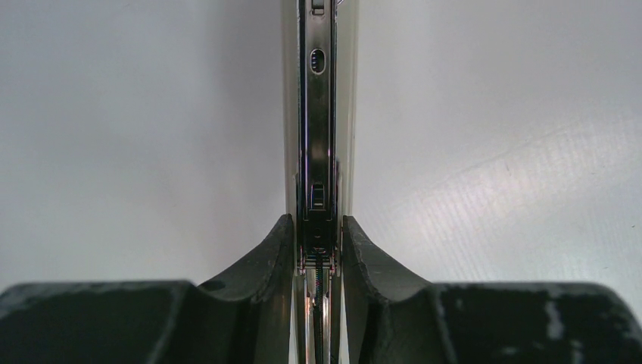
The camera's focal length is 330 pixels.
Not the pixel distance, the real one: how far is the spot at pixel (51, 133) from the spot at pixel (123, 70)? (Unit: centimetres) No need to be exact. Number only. 7
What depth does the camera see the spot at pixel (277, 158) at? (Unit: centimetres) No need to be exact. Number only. 21
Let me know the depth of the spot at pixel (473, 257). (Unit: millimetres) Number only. 220
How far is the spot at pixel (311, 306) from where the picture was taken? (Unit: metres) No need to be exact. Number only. 0.15
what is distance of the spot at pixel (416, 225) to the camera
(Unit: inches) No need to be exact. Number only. 8
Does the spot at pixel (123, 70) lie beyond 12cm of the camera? Yep
